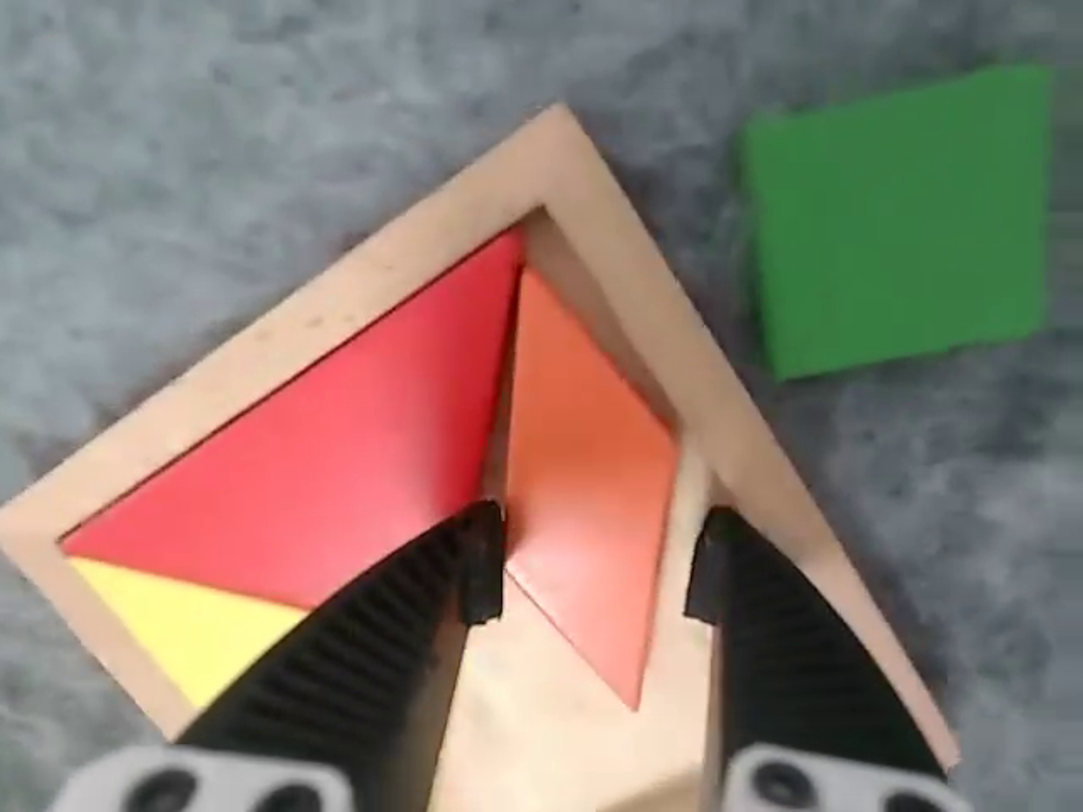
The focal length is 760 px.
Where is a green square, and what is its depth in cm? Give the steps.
Location: (897, 210)
Endpoints: (886, 94), (932, 352)
Span in pixels = √((932 - 886)² + (352 - 94)²) = 262 px
Physical span ≈ 3.5 cm
Depth = focal length · physical span / span in pixels = 760 · 3.5 / 262 = 10.2 cm
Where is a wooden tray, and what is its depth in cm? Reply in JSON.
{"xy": [307, 332], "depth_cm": 11.7}
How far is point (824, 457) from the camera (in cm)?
12.2
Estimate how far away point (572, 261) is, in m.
0.113
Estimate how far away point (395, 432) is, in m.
0.121
